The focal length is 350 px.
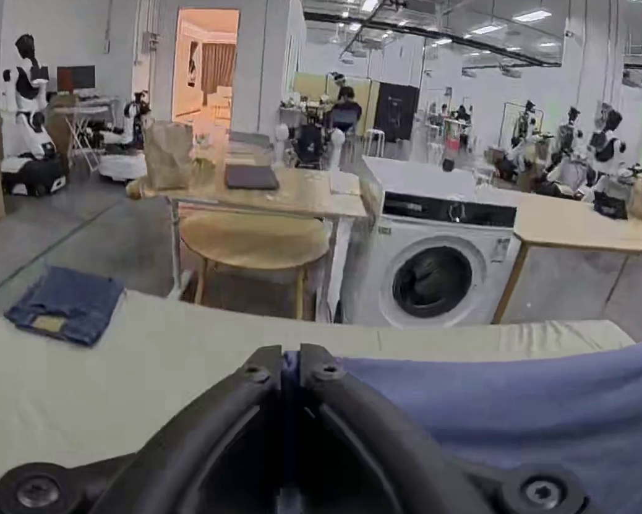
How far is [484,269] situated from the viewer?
1.40 metres

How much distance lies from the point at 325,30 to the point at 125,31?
4.29 m

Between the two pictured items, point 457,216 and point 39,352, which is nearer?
point 39,352

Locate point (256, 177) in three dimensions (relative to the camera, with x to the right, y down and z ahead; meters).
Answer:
(-0.284, -0.349, 1.503)

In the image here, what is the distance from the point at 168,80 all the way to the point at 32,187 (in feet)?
12.02

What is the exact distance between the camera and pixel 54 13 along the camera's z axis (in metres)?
3.07

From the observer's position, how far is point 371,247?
134.6 centimetres

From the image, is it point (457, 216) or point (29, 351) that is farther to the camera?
point (457, 216)

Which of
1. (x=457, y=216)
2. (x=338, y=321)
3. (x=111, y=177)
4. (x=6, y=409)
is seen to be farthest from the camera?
(x=111, y=177)

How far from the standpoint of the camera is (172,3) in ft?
14.88

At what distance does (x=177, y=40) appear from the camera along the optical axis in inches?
193.40

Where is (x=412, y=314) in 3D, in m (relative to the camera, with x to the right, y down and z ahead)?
(0.399, 0.257, 1.506)

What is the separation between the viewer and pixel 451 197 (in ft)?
4.17

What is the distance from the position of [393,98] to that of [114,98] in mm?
5521

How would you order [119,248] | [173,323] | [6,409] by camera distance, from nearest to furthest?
1. [6,409]
2. [173,323]
3. [119,248]

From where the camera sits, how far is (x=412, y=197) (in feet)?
4.09

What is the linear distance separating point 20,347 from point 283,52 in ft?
19.31

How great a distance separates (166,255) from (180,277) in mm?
580

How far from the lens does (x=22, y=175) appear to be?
2.38m

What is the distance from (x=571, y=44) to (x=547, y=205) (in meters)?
5.58

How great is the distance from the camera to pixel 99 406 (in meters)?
0.57

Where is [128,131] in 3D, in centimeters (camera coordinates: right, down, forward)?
(-190.5, -119.9, 297.7)
